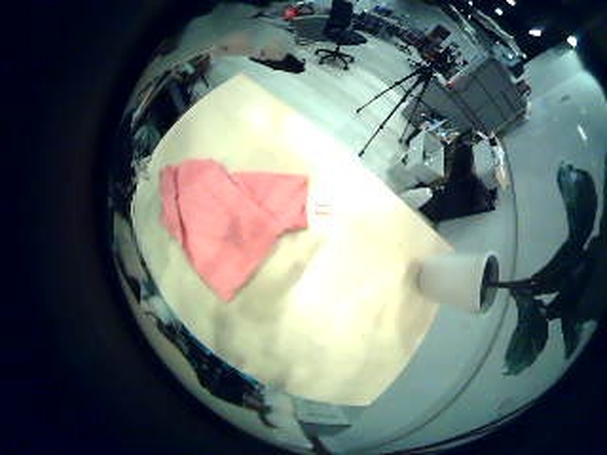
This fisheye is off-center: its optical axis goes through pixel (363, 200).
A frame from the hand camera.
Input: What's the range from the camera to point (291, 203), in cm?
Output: It's roughly 30.8 cm from the lens.
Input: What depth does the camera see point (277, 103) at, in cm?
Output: Maybe 37.4 cm.
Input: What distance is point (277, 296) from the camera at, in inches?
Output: The depth is 10.1 in.
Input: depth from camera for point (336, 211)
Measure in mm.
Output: Its depth is about 371 mm.
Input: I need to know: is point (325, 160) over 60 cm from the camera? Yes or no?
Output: No
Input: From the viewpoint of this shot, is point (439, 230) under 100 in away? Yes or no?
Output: Yes
